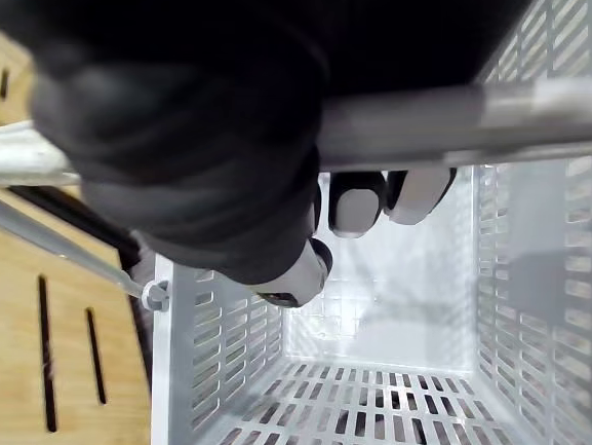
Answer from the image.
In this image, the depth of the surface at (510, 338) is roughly 24.5 cm.
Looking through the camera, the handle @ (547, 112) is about 5.7 cm away.
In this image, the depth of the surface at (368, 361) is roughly 33.9 cm.
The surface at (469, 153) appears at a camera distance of 6.5 cm.
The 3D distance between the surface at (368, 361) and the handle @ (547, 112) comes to 33.4 cm.
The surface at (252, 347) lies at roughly 29.5 cm from the camera.
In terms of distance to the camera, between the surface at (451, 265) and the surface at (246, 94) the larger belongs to the surface at (451, 265).
